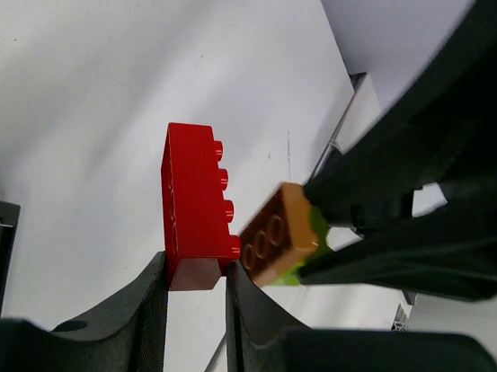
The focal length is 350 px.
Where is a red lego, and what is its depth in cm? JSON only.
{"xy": [200, 244], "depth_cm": 12.0}
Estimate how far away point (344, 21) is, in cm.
59.1
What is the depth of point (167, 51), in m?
0.350
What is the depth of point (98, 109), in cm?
30.3
